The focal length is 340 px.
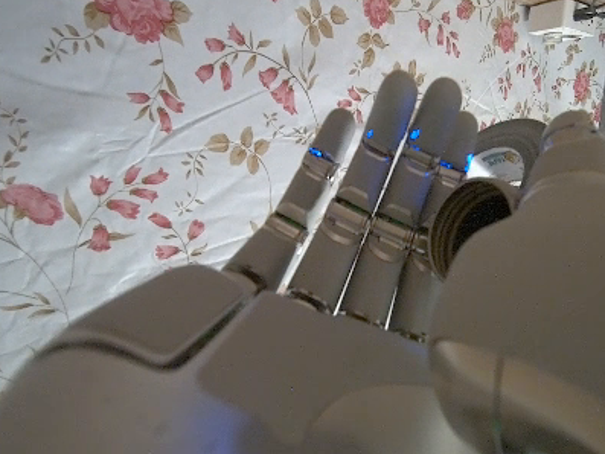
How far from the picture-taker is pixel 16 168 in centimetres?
37.1

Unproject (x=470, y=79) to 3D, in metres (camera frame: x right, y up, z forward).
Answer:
(0.302, 0.245, 0.570)

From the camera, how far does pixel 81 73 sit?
1.224ft

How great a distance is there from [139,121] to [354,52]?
27.5 cm

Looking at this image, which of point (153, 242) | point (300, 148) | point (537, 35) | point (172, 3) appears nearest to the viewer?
point (172, 3)

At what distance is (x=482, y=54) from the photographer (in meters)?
0.573

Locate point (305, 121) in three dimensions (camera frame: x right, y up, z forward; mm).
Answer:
(9, 129, 465)

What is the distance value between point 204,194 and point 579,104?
901mm

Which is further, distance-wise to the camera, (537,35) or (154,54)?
(537,35)

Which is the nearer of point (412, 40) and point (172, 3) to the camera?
point (172, 3)

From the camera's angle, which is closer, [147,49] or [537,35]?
[147,49]

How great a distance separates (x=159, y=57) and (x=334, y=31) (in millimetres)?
210

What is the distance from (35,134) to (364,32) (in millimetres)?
380

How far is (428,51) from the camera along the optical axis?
520mm

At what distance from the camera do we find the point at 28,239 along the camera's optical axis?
38.7 centimetres

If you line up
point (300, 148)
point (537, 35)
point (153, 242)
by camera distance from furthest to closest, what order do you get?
1. point (537, 35)
2. point (300, 148)
3. point (153, 242)

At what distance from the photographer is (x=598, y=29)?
69.9 centimetres

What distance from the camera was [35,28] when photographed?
1.165 ft

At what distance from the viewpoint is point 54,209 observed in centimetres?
38.9

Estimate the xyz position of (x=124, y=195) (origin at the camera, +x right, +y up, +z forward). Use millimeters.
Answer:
(-181, 29, 408)

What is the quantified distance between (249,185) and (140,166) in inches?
4.46

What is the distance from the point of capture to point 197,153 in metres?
0.425

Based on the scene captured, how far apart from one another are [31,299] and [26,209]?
0.276ft
